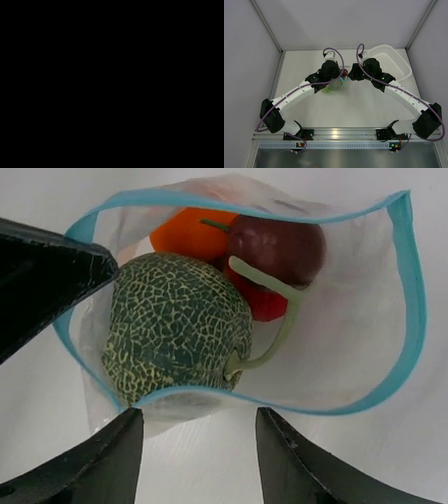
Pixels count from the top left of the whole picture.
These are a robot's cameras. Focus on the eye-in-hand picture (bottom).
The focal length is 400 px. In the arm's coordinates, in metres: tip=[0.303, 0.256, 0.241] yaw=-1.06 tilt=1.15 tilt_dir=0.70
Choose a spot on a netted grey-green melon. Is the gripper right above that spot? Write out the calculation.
Netted grey-green melon: pixel (173, 327)
Where the gripper would land: (303, 439)
Gap right in the image ≈ -0.042 m
Gap up in the image ≈ 0.057 m
Image right, in the arm's axes = (cos(yaw), sin(yaw)) = (cos(-1.06), sin(-1.06)) = (0.489, -0.872)
Image up, in the arm's axes = (-sin(yaw), cos(yaw)) = (0.872, 0.489)
Move = gap right * image right + gap up * image up = -0.042 * (0.489, -0.872) + 0.057 * (0.872, 0.489) = (0.029, 0.064) m
New position = tip + move = (0.303, 0.256) + (0.029, 0.064) = (0.332, 0.320) m
Length of the move = sqrt(0.029^2 + 0.064^2) = 0.070 m
Lined up (within 0.02 m)? 0.070 >= 0.02, so no
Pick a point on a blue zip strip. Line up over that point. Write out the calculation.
Blue zip strip: pixel (412, 308)
Where the gripper would land: (303, 439)
Gap right in the image ≈ 0.098 m
Gap up in the image ≈ 0.105 m
Image right, in the arm's axes = (cos(yaw), sin(yaw)) = (cos(-1.06), sin(-1.06)) = (0.489, -0.872)
Image up, in the arm's axes = (-sin(yaw), cos(yaw)) = (0.872, 0.489)
Move = gap right * image right + gap up * image up = 0.098 * (0.489, -0.872) + 0.105 * (0.872, 0.489) = (0.139, -0.034) m
New position = tip + move = (0.303, 0.256) + (0.139, -0.034) = (0.442, 0.222) m
Length of the move = sqrt(0.139^2 + (-0.034)^2) = 0.143 m
Lined up before moving (within 0.02 m)? 0.143 >= 0.02, so no
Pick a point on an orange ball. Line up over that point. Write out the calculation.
Orange ball: pixel (189, 234)
Where the gripper would land: (303, 439)
Gap right in the image ≈ -0.047 m
Gap up in the image ≈ 0.134 m
Image right, in the arm's axes = (cos(yaw), sin(yaw)) = (cos(-1.06), sin(-1.06)) = (0.489, -0.872)
Image up, in the arm's axes = (-sin(yaw), cos(yaw)) = (0.872, 0.489)
Move = gap right * image right + gap up * image up = -0.047 * (0.489, -0.872) + 0.134 * (0.872, 0.489) = (0.094, 0.107) m
New position = tip + move = (0.303, 0.256) + (0.094, 0.107) = (0.397, 0.363) m
Length of the move = sqrt(0.094^2 + 0.107^2) = 0.142 m
Lined up before moving (within 0.02 m)? 0.142 >= 0.02, so no
